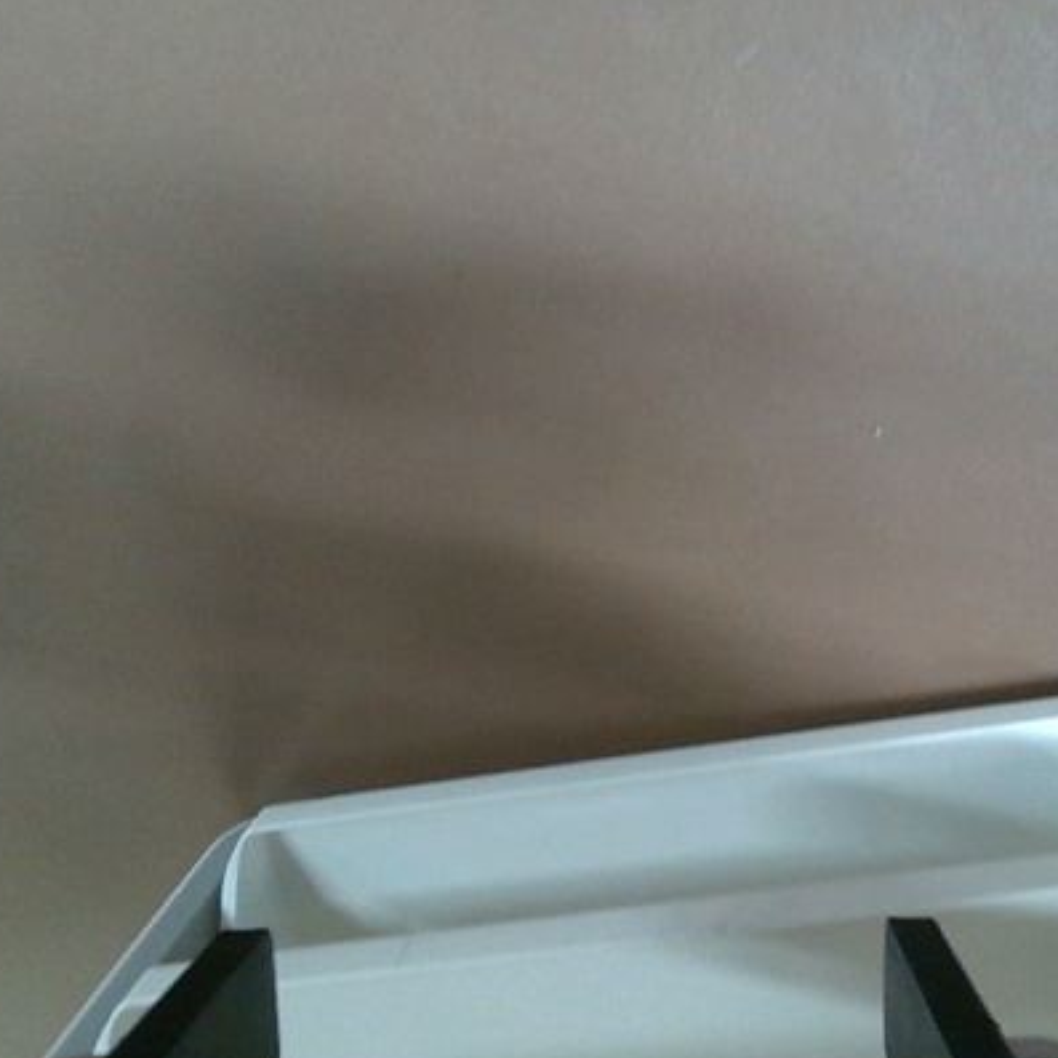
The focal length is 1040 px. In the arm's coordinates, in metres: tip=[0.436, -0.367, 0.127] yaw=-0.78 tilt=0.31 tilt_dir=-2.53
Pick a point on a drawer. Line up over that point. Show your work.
Drawer: at (726, 904)
Spot straight below the gripper: (637, 601)
Error right in the image ≈ 0.023 m
Error up in the image ≈ -0.038 m
Image right, in the arm's axes = (cos(yaw), sin(yaw)) = (cos(-0.78), sin(-0.78)) = (0.711, -0.703)
Image up, in the arm's axes = (-sin(yaw), cos(yaw)) = (0.703, 0.711)
Move = error right · image right + error up · image up = 0.023 · (0.711, -0.703) + (-0.038) · (0.703, 0.711) = (-0.010, -0.043) m
New position = tip + move = (0.436, -0.367) + (-0.010, -0.043) = (0.426, -0.410) m
Distance to move = √((-0.010)² + (-0.043)²) = 0.044 m
Lined up to begin with (within 0.02 m)? 0.044 ≥ 0.02, so no
